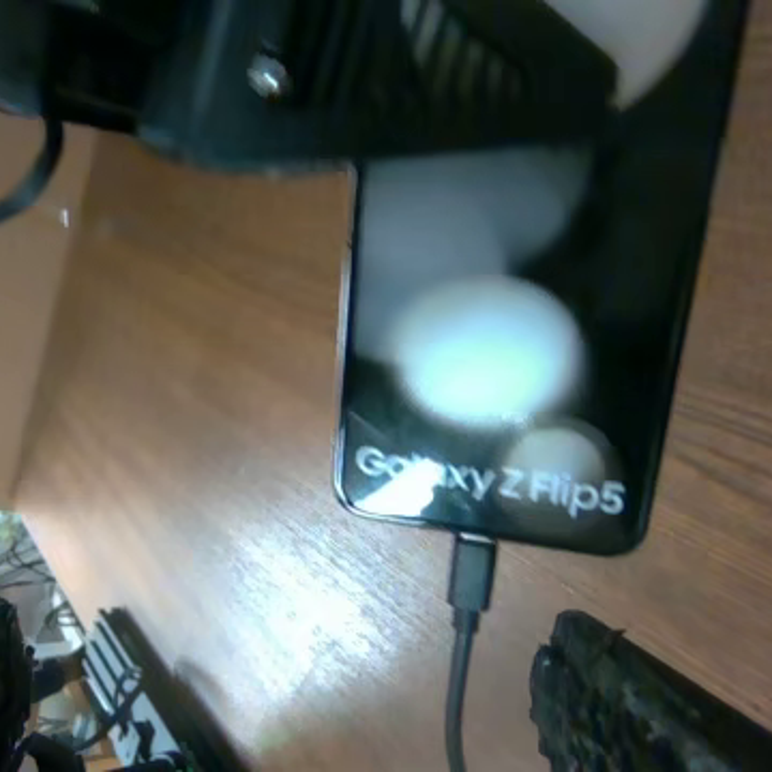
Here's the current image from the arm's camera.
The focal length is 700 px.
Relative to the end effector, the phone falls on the right.
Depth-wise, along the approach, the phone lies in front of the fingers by 7 cm.
